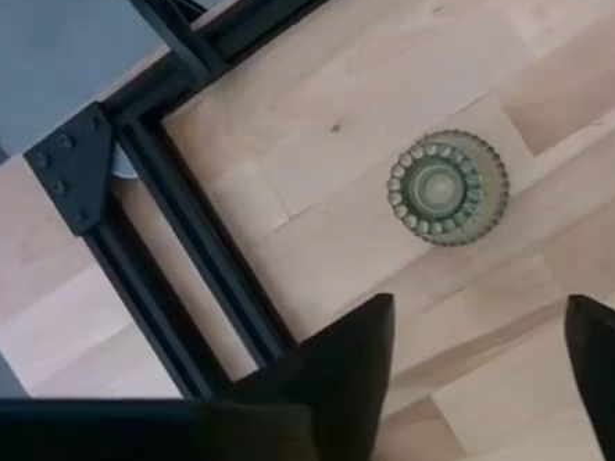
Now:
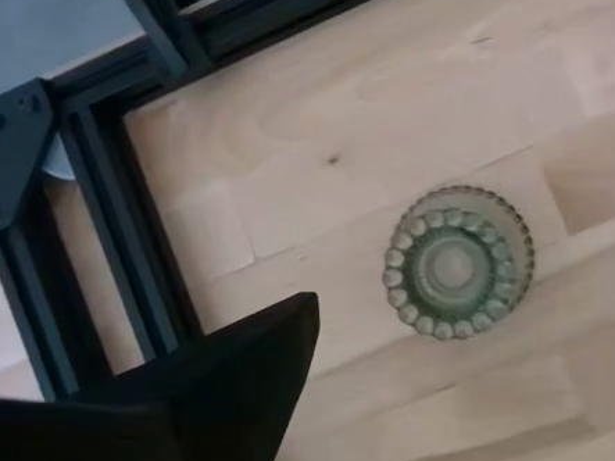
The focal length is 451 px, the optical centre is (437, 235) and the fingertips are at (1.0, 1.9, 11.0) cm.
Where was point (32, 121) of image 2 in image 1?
[97, 137]
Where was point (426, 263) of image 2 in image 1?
[419, 186]
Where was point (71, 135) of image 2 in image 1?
[128, 142]
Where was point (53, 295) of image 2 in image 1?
[142, 272]
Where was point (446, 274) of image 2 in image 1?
[435, 196]
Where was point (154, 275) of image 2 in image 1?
[216, 243]
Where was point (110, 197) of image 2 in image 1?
[169, 188]
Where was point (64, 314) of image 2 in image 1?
[154, 286]
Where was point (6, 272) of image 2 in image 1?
[104, 261]
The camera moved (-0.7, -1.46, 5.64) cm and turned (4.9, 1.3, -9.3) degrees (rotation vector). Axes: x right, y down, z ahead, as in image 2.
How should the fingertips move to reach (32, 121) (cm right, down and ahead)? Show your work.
Match in image 1: (97, 137)
Lens distortion: small
With the camera's turn undone = (97, 137) rotated by (-4.9, -1.3, 9.3) degrees = (105, 121)
Parallax in x = 105 - 32 = 73 px
Pixels from centre = 105 - 437 = -332 px
Depth = (focal length · move right - pixels from centre · move ahead) / parallax = (451 · (-0.7) - (-332) · 5.64) / 73 = (-315.7 - (-1872.48)) / 73 = 1556.78 / 73 = 21.3 cm
Right of the camera ≈ -19.4 cm
Down from the camera ≈ -5.4 cm
Offset = (right, down, depth) - fingertips = (-19.4, -5.4, 21.3) - (1.0, 1.9, 11.0) = (-20.4, -7.3, 10.3) cm
Would the fingertips close on that exact spot? no
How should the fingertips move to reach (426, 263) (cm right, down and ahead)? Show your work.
Match in image 1: (419, 186)
Lens distortion: small
With the camera's turn undone = (419, 186) rotated by (-4.9, -1.3, 9.3) degrees = (414, 221)
Parallax in y = 221 - 263 = -42 px
Pixels from centre = 221 - 235 = -14 px
Depth = (focal length · move down - pixels from centre · move ahead) / parallax = (451 · (-1.46) - (-14) · 5.64) / (-42) = (-658.46 - (-78.96)) / (-42) = -579.5 / (-42) = 13.8 cm
Right of the camera = (x - centre x) · depth / focal length = (426 - 437) · 13.8 / 451 = -0.3 cm
Down from the camera = (y - centre y) · depth / focal length = (263 - 235) · 13.8 / 451 = 0.9 cm
Offset = (right, down, depth) - fingertips = (-0.3, 0.9, 13.8) - (1.0, 1.9, 11.0) = (-1.3, -1.0, 2.8) cm
Would the fingertips close on that exact spot? no
